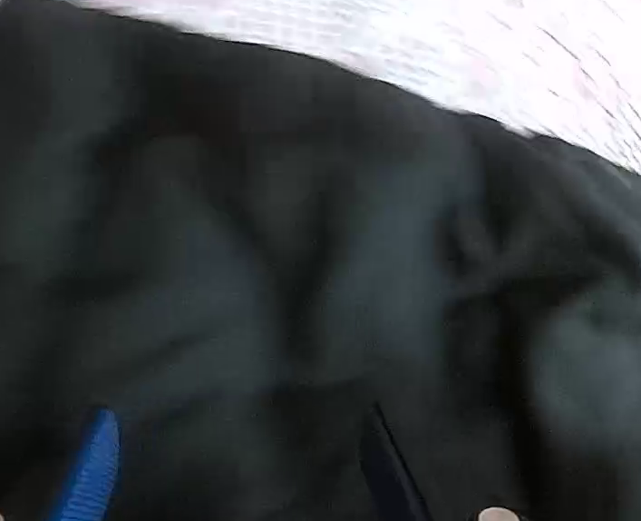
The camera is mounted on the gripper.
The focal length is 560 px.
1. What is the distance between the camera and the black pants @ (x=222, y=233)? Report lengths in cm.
16.0 cm.
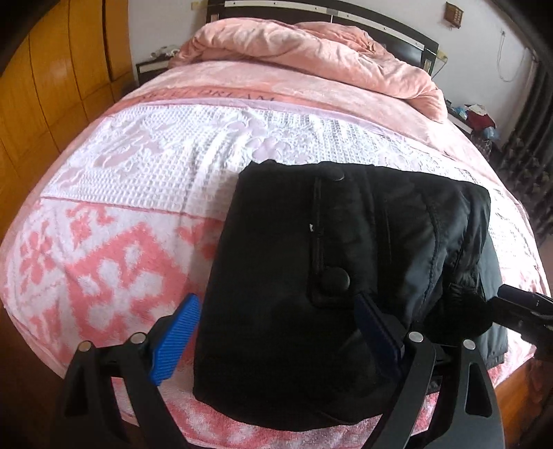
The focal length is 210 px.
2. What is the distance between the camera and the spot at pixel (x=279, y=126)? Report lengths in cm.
36.6 cm.
